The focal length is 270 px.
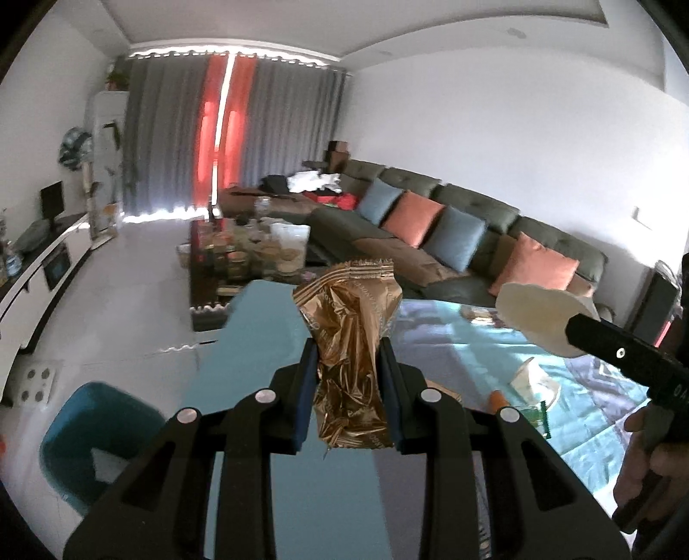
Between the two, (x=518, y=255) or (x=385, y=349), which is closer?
(x=385, y=349)

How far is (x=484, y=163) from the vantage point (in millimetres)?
1867

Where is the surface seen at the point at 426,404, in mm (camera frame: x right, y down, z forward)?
(24, 37, 71)

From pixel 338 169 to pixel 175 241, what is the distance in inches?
88.83

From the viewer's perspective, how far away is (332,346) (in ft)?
0.343

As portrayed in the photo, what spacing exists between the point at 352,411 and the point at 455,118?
2.691 m

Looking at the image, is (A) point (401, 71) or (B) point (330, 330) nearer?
(B) point (330, 330)

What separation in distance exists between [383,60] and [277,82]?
4.800ft

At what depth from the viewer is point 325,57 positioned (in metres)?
2.712

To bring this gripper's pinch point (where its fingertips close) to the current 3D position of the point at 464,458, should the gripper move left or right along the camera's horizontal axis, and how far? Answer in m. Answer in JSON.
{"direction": "right", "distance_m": 0.029}

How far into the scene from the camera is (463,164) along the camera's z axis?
204.5 cm

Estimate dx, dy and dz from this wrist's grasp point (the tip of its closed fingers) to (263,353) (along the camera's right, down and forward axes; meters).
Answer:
(-0.108, 0.060, 0.192)

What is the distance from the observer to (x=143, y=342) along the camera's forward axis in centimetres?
112.5

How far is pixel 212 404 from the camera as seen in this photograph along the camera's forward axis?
0.237 m

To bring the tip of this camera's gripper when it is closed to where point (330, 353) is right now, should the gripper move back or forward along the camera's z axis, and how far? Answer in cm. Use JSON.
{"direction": "back", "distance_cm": 2.6}

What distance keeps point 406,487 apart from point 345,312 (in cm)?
21.3

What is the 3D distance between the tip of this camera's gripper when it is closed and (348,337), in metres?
0.029

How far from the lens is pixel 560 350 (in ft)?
0.391

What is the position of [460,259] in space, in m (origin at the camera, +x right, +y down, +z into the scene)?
(0.723, -0.134, 1.572)

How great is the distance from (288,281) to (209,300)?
0.326 metres

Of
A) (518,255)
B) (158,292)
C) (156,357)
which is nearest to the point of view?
(156,357)

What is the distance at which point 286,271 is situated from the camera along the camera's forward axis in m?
1.036

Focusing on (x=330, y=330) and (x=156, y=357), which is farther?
(x=156, y=357)

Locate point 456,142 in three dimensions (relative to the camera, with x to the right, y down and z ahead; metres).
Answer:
(1.016, -1.281, 2.063)

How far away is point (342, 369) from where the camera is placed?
10.3 centimetres

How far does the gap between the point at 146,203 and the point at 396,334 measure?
12.269ft

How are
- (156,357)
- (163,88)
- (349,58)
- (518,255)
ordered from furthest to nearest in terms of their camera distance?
(349,58) > (163,88) > (518,255) > (156,357)
